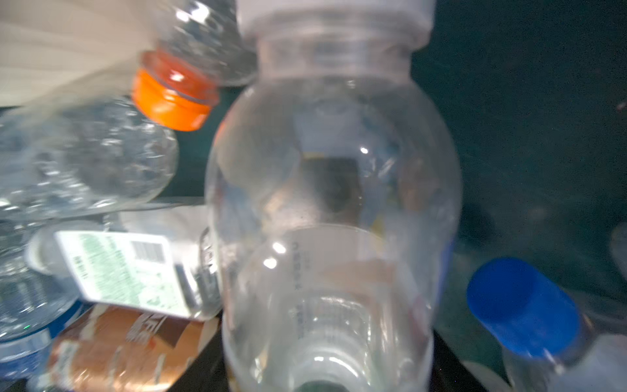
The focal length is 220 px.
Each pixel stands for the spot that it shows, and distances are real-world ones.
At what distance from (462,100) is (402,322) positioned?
9.1cm

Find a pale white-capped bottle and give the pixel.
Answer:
(333, 189)

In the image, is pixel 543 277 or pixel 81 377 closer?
pixel 543 277

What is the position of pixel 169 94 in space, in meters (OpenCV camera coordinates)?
(-0.059, -0.032, 0.089)

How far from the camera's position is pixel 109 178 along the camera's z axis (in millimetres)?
108

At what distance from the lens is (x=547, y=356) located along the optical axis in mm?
80

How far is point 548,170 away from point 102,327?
28.3cm

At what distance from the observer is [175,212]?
0.414 feet

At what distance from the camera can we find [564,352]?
0.08 metres

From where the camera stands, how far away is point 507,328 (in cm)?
8.2

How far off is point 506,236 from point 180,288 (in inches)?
6.98

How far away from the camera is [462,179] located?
0.361ft

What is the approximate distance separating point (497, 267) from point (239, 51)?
0.14 meters

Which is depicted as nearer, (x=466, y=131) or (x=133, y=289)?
(x=466, y=131)

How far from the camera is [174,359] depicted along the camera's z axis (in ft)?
0.48

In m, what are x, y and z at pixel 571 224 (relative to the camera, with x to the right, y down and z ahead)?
(0.120, 0.020, 0.103)

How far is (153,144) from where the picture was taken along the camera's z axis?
0.13m

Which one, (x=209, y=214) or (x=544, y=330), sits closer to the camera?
(x=544, y=330)
